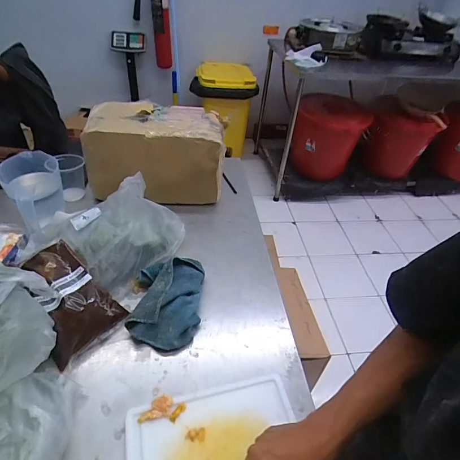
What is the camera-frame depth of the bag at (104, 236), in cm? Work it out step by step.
Opposite edges: (24, 250), (184, 226)
Actual size across the line of sight ≈ 35.1 cm
Apparent size = √((184 - 24)² + (250 - 226)²) = 162 px
Focal length ≈ 330 px
Depth = focal length · actual size / apparent size = 330 · 35.1 / 162 = 71.5 cm
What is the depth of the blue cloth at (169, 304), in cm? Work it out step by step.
Opposite edges: (172, 258), (172, 352)
Actual size across the line of sight ≈ 18.0 cm
Apparent size = 352 - 258 = 94 px
Depth = focal length · actual size / apparent size = 330 · 18.0 / 94 = 63.2 cm
